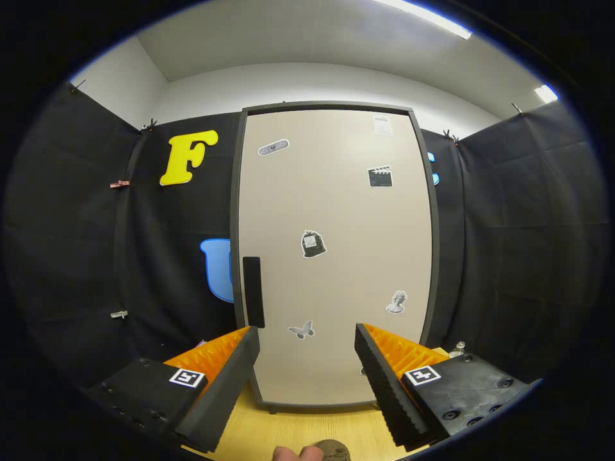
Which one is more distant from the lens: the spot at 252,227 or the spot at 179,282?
spot at 179,282

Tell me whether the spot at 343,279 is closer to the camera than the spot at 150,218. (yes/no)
Yes

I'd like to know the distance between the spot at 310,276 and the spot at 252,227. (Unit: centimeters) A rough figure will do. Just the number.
15

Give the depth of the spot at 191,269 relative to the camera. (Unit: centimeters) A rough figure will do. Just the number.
77

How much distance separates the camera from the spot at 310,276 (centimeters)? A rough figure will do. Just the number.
37

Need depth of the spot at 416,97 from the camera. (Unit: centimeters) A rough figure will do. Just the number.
99

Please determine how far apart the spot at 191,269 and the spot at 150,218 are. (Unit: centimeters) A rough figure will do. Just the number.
33

